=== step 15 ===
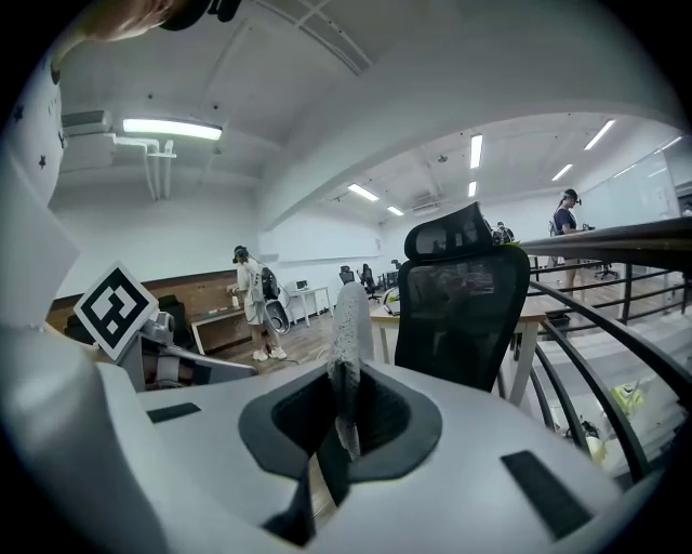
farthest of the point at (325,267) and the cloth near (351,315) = The point at (325,267)
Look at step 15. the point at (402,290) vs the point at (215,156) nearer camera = The point at (402,290)
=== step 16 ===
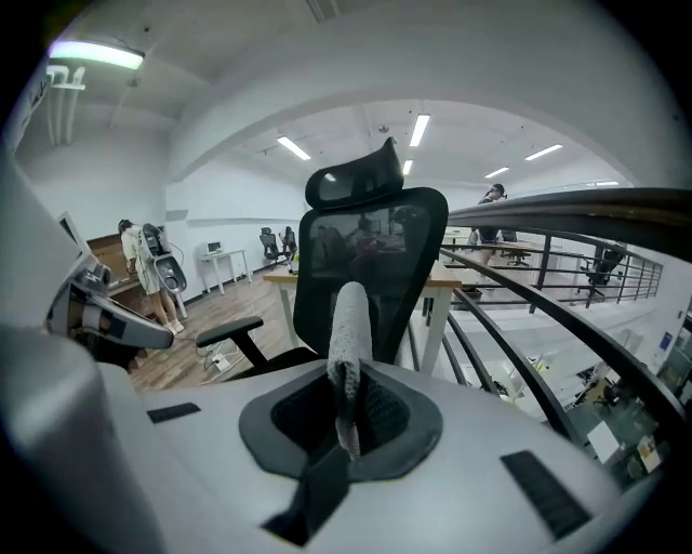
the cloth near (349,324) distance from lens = 0.1 metres
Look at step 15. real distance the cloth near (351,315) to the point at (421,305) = 0.6 metres
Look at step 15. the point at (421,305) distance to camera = 0.6 metres
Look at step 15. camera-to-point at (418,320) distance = 0.6 metres
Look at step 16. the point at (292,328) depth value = 0.8 metres
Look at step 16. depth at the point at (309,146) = 3.4 metres
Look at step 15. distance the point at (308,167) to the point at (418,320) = 2.3 metres
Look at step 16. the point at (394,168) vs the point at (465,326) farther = The point at (465,326)
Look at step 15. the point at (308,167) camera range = 1.9 metres
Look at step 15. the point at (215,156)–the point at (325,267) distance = 3.5 metres
